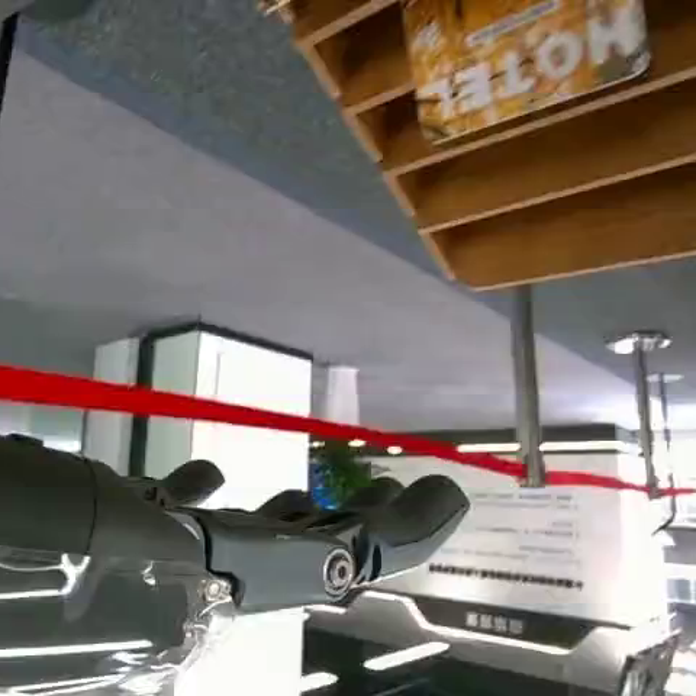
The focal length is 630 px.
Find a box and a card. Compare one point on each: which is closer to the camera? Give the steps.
Box: at (593, 144), depth ≈ 17.7 cm
Card: at (518, 52), depth ≈ 14.9 cm
Depths: 14.9 < 17.7
Answer: card
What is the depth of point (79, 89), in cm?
149.8
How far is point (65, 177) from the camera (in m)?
1.91
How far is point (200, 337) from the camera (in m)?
3.33
